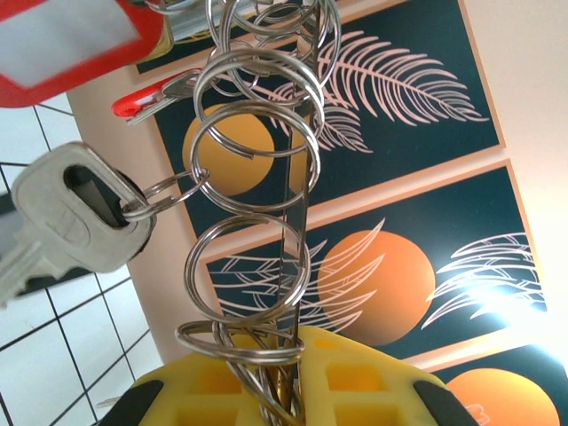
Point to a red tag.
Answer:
[61, 35]

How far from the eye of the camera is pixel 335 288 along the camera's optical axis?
69.1 centimetres

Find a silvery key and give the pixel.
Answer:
[71,221]

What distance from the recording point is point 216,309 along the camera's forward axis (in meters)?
0.71

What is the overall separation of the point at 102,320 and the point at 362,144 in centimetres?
53.2

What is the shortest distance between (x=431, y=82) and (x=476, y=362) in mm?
550

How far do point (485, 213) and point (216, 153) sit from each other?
530mm

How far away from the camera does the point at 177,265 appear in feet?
2.29

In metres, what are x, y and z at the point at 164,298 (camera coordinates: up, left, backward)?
(-0.166, 0.234, -0.695)

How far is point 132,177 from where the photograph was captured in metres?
0.69

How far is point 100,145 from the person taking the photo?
0.68 metres

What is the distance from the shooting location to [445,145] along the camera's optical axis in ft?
2.17

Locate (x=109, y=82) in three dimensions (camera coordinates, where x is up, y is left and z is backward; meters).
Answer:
(0.258, 0.338, -0.681)

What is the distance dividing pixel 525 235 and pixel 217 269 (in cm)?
60.0

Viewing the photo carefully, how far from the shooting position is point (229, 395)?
6.0 cm

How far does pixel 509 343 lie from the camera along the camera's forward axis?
68.1 cm
